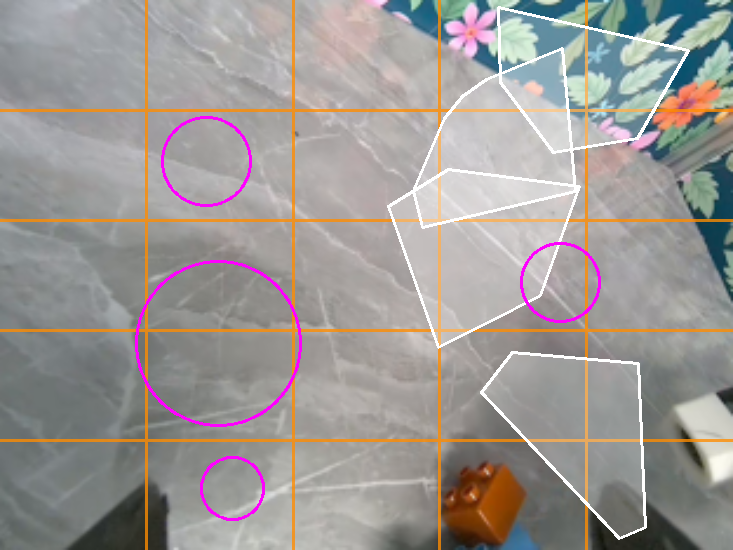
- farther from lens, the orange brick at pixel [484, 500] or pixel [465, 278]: Pixel [465, 278]
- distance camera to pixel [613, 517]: 0.090 m
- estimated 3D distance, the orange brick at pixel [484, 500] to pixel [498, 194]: 0.253 m
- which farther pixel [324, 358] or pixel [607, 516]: Pixel [324, 358]
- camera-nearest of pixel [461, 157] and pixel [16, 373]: Pixel [16, 373]
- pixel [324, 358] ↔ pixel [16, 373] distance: 0.127 m
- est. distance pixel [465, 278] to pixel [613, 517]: 0.242 m
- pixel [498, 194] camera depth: 0.393 m
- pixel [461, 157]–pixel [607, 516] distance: 0.332 m
